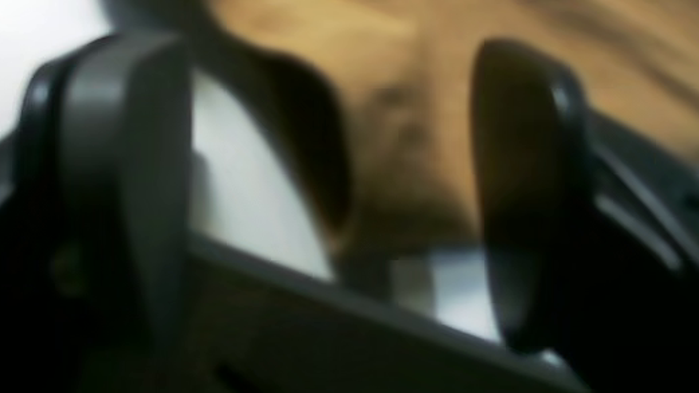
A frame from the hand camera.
distance from camera to pixel (113, 276)? A rough figure will do. -> Around 8cm
Is pixel (393, 19) or pixel (678, 20) the nearer one? -> Pixel (393, 19)
How far into the scene is pixel (137, 286), counting from the camera? A rough figure will do. -> Around 9cm
Range to pixel (438, 57)? A rough figure will do. -> Around 15cm
In terms of distance to the camera, which is greater: pixel (208, 231) or pixel (619, 199)? -> Pixel (208, 231)
Pixel (619, 199) and pixel (137, 286): distance? A rough figure will do. -> Around 5cm
